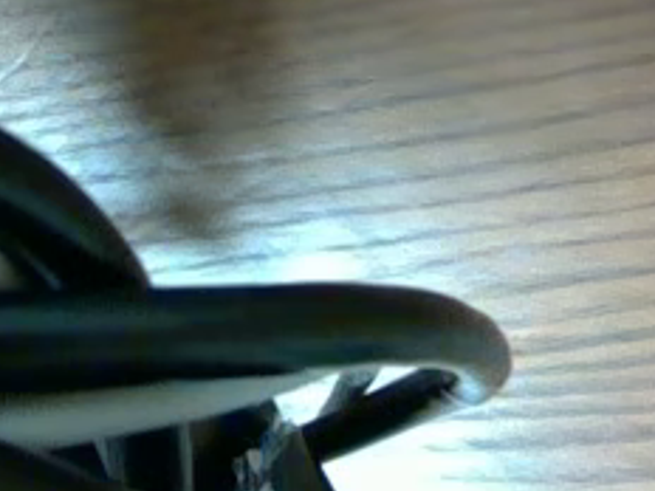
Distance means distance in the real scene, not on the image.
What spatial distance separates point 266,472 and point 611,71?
0.09 meters

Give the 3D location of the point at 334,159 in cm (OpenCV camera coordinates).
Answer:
(0.0, -1.3, 14.1)

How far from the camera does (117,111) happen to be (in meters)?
0.13

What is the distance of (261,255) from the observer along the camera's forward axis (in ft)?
0.47

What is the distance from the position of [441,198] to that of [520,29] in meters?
0.03

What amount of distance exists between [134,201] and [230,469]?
0.06 m

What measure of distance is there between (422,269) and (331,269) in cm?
1.4

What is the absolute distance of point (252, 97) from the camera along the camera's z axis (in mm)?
136

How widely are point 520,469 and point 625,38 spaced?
0.07 meters

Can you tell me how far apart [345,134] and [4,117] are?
0.169 feet

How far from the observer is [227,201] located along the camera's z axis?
0.14 metres

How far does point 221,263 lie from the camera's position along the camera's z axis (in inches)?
5.69

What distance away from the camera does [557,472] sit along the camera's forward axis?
0.538 ft

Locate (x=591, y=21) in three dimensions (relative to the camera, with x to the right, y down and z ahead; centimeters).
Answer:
(3.7, -3.2, 13.8)

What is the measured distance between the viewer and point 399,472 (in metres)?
0.16

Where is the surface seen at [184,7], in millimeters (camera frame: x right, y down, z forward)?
(-21, -35, 130)

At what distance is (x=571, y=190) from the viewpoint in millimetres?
147

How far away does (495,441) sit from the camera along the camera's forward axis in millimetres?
161
